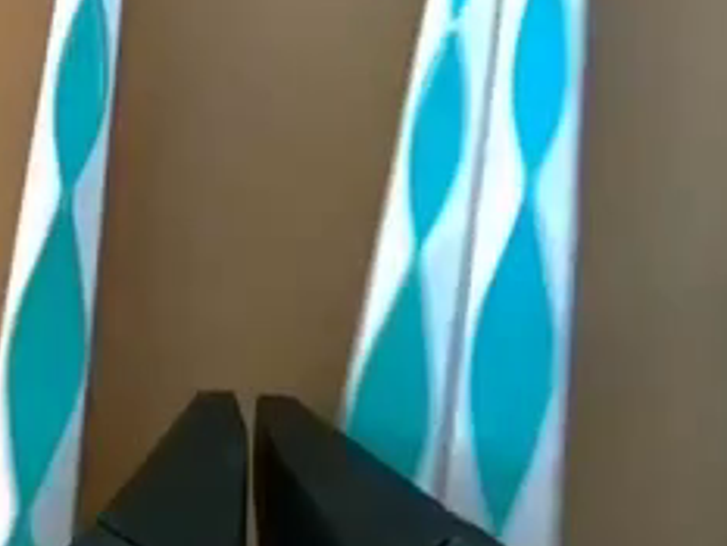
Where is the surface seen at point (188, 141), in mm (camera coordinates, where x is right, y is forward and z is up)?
(-20, 113, 15)

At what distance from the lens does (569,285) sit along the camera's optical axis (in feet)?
0.35

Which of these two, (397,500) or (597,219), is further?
(597,219)

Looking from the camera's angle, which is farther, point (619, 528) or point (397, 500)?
point (619, 528)

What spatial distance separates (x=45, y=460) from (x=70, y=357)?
12 millimetres

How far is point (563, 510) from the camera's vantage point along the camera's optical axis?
0.11 metres

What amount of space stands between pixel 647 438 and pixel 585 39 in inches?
1.65

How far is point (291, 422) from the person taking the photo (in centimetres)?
9.7

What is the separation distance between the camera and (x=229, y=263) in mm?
113

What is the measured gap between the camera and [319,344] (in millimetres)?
113

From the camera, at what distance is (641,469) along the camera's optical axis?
0.374ft

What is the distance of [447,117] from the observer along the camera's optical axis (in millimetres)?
108

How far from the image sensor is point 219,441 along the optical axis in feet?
0.30

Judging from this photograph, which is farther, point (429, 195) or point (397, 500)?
point (429, 195)

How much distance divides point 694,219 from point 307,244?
39 mm

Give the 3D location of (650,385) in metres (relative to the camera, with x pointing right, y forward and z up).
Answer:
(0.029, 0.113, -0.012)

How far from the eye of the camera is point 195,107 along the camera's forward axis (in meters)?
0.11

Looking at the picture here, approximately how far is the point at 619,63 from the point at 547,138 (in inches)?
0.44

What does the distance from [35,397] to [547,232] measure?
57 mm

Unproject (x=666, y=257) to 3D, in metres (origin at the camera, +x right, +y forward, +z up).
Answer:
(0.030, 0.111, 0.002)
